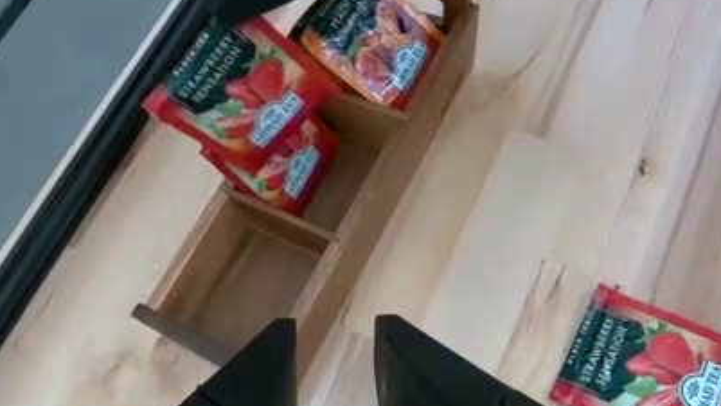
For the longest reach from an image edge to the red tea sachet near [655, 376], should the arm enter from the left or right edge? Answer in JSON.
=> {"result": "left"}
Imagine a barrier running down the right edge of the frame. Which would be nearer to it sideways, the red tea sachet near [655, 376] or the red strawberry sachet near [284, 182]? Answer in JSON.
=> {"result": "the red tea sachet"}
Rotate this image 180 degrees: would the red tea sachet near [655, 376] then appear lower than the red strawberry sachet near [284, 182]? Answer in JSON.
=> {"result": "no"}
